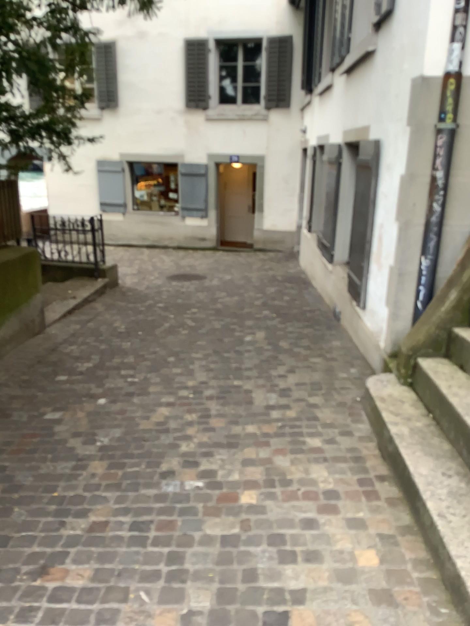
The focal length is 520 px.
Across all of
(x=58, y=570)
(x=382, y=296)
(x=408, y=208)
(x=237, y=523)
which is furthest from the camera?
(x=382, y=296)

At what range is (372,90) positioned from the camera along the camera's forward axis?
472 centimetres

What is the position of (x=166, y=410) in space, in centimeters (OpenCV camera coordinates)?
(-47, 73, 358)

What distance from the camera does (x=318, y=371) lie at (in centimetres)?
421

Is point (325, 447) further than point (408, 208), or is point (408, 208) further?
point (408, 208)

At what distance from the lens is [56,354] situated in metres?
4.86

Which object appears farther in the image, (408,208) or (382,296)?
(382,296)

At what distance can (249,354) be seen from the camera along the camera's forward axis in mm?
4695

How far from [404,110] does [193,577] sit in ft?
10.3

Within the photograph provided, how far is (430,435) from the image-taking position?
2.70 meters

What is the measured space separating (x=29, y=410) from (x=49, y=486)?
42.2 inches

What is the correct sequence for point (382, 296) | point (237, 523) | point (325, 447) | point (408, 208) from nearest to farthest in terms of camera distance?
1. point (237, 523)
2. point (325, 447)
3. point (408, 208)
4. point (382, 296)

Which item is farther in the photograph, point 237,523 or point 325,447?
point 325,447

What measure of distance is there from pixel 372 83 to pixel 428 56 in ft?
5.18

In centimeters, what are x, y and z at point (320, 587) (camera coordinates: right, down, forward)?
(33, 107, 196)

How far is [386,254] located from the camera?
4.00 metres

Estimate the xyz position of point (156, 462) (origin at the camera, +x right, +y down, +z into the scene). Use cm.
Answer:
(-43, 88, 289)

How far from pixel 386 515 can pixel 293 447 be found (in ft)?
2.45

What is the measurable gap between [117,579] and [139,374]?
2355 mm

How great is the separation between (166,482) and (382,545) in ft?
3.64

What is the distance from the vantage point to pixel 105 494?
260 centimetres

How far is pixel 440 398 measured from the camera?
2.85 metres

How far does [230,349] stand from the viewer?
486 cm
